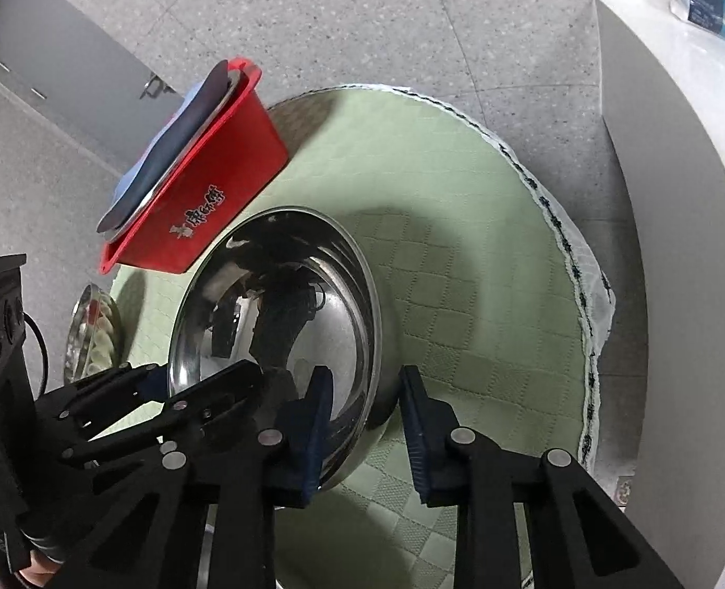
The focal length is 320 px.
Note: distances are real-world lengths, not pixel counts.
how far between point (572,312) and point (594,388)

Point (594,388) lies at a distance from point (572,312) of about 3.3 cm.

Which is farther out, point (160,344) or point (572,312)?

As for point (160,344) and point (572,312), the farther away is point (160,344).

Which one is more in the foreground, point (497,44) or point (121,127)?

Looking at point (497,44) and point (121,127), what sits nearer the lens is point (497,44).

